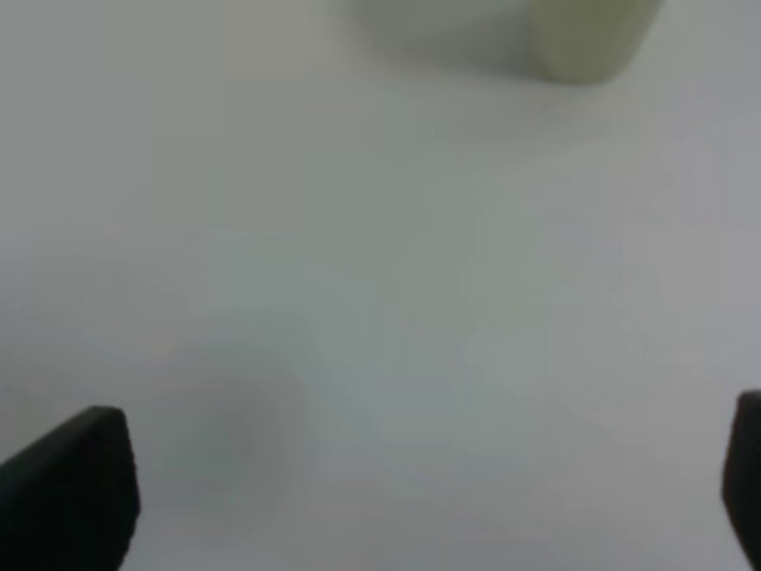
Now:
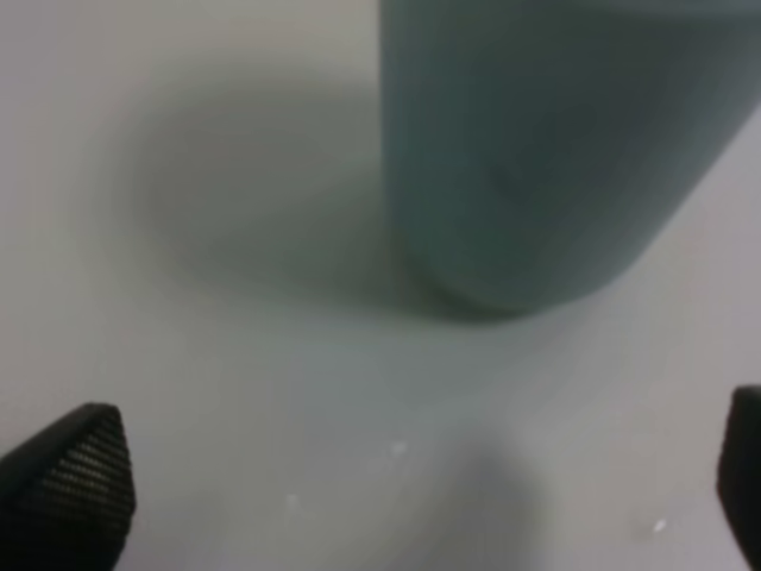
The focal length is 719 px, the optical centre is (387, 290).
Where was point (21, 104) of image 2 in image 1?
out of view
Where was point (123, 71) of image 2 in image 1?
out of view
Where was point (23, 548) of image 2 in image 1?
on the gripper
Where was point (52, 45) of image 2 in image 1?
out of view
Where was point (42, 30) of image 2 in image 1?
out of view
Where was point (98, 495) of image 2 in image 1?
on the gripper
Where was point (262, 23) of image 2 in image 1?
out of view
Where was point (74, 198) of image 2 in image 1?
out of view
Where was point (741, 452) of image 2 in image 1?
on the gripper
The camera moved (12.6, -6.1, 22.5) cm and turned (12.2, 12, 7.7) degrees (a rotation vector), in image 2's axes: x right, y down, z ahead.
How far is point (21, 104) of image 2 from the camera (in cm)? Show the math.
Same point in image 1: out of view, so can't triangulate
Depth ~ 19.5 cm
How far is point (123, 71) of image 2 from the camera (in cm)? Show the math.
Same point in image 1: out of view, so can't triangulate
Depth ~ 20.2 cm
